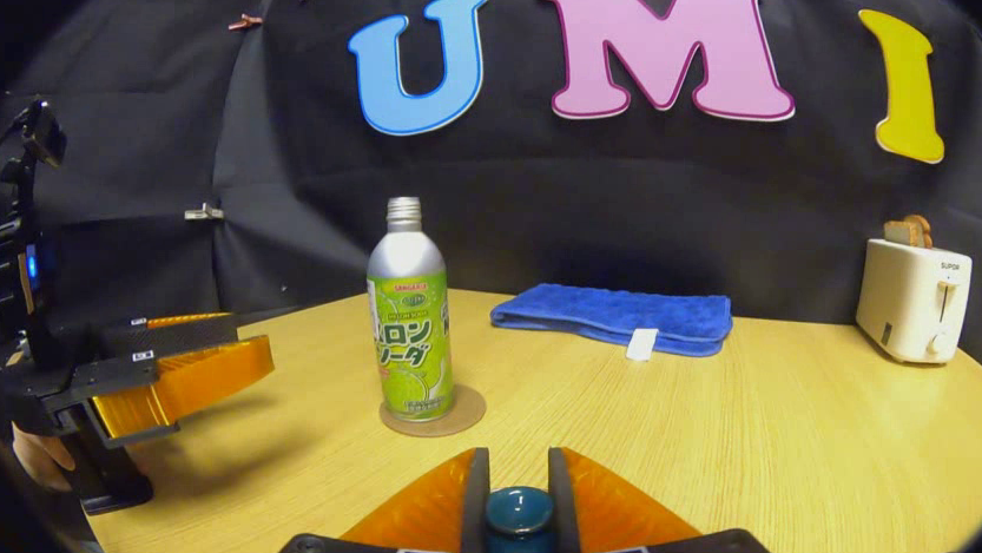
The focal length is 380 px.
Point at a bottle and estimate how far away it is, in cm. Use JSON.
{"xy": [406, 264], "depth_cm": 29.0}
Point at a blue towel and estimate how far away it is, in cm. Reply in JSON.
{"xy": [590, 311], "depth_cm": 60.7}
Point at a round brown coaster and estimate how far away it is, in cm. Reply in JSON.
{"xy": [469, 406], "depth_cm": 34.8}
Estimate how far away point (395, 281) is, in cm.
28.8
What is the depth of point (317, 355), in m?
0.482
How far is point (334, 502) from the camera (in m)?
0.196
